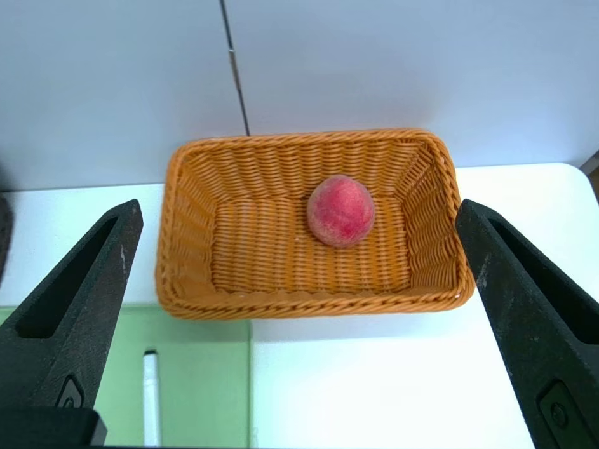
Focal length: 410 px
the peach physical width: 2.8 inches
